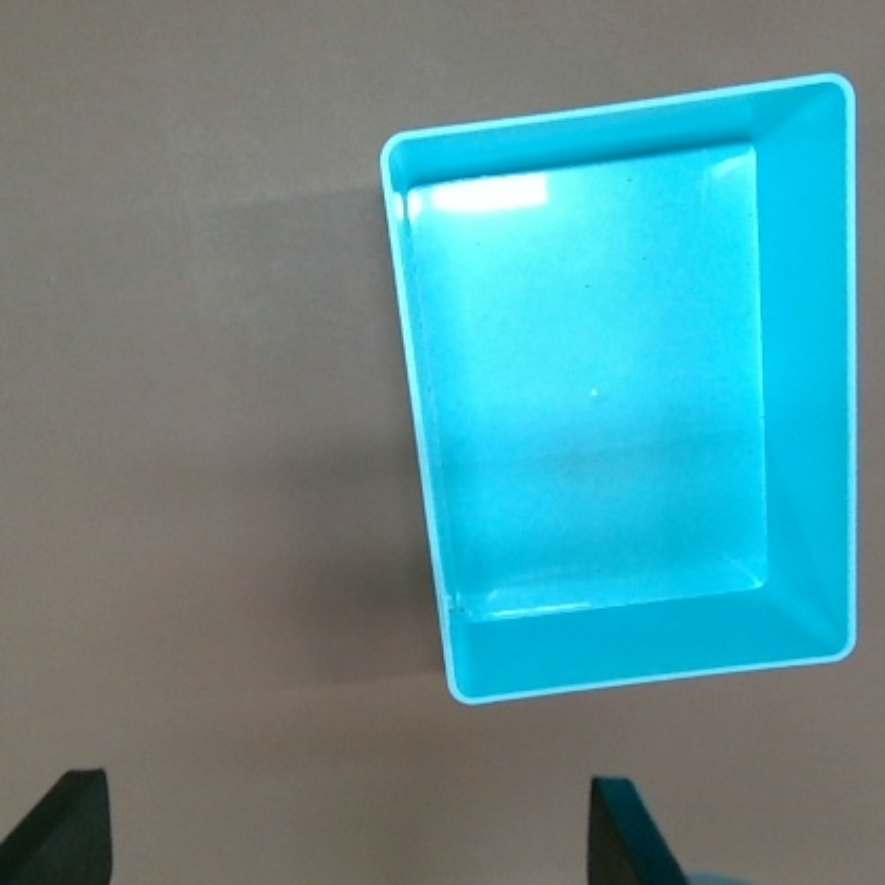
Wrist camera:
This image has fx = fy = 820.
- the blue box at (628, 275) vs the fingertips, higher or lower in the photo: Higher.
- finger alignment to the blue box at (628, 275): 15.2 cm right and 16.0 cm up.
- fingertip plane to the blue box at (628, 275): 37.4 cm.
